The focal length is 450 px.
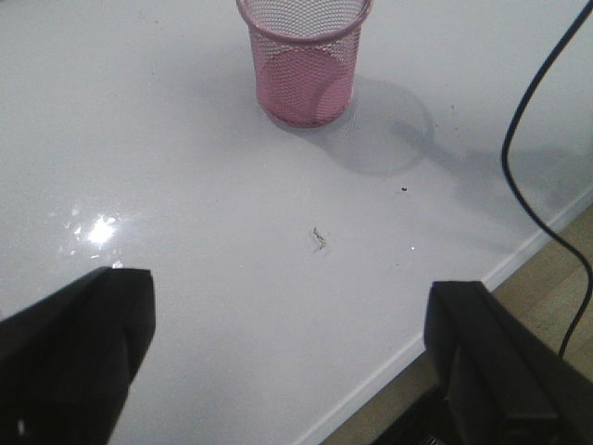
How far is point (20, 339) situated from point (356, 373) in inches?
9.63

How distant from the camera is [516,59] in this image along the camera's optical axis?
39.1 centimetres

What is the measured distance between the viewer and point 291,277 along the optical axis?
1.033ft

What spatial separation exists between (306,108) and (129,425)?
24.2cm

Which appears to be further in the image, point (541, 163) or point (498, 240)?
point (541, 163)

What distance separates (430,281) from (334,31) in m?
0.175

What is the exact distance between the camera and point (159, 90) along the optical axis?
38.3cm

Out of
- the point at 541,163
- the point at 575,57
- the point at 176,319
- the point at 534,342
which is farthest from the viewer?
the point at 575,57

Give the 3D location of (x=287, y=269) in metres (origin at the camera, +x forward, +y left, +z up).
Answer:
(0.317, 0.007, -0.047)

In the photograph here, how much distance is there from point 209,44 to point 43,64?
0.144 meters

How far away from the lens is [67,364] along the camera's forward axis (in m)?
0.076

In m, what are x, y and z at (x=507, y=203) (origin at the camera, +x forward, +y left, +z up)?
(0.336, -0.154, -0.001)

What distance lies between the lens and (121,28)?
0.412 metres

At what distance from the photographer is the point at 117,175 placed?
350 mm

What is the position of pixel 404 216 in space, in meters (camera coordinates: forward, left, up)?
(0.333, -0.078, -0.011)

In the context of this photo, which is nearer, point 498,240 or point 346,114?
point 498,240

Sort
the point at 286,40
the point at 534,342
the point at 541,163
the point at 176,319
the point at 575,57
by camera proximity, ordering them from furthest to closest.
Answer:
the point at 575,57 > the point at 541,163 > the point at 176,319 > the point at 286,40 > the point at 534,342

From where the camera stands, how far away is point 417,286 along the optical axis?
0.311 metres

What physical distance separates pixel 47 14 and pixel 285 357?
37.3cm

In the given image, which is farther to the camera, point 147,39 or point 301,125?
point 147,39

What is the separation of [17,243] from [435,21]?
0.386 meters

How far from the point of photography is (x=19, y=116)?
1.227 feet

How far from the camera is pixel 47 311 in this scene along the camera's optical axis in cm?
8.5
